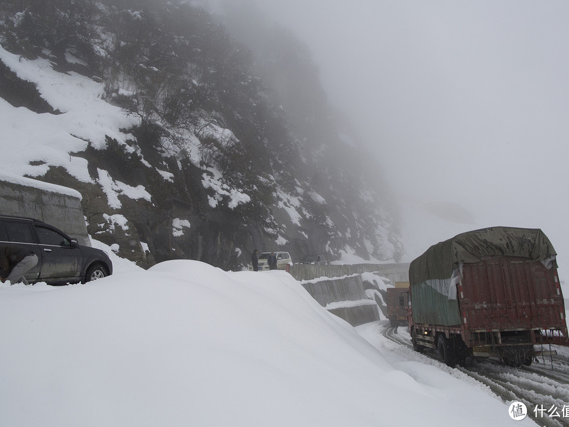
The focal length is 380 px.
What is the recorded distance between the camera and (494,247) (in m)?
10.3

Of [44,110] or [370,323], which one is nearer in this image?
[44,110]

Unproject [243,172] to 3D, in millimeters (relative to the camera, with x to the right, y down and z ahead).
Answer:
(-3309, -3266, 30951)

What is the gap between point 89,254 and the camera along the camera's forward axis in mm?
9876

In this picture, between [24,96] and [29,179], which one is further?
[24,96]

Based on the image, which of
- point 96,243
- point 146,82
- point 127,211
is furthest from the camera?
point 146,82

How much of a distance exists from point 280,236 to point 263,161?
9.79 m

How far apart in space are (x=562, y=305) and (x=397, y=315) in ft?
54.6

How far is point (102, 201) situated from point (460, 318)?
15.8 meters

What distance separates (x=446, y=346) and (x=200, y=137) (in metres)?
24.7

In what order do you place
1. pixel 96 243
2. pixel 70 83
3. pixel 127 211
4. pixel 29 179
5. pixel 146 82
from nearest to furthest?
pixel 29 179
pixel 96 243
pixel 127 211
pixel 70 83
pixel 146 82

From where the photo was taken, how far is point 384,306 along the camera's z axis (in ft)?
120

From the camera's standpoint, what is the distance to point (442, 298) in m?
11.5

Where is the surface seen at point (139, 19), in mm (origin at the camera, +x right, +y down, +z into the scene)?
(-13334, -17870, 35517)

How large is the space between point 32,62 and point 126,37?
11.4 meters

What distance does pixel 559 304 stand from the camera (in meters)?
9.98

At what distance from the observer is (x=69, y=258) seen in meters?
9.32

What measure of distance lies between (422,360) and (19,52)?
29.2m

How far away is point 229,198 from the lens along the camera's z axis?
28.8 metres

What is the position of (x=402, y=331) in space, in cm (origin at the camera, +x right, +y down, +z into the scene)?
(731, 734, 2374)

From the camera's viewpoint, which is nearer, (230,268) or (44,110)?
(44,110)

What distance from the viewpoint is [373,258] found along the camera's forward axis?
210ft

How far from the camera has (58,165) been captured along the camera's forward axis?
55.8 ft
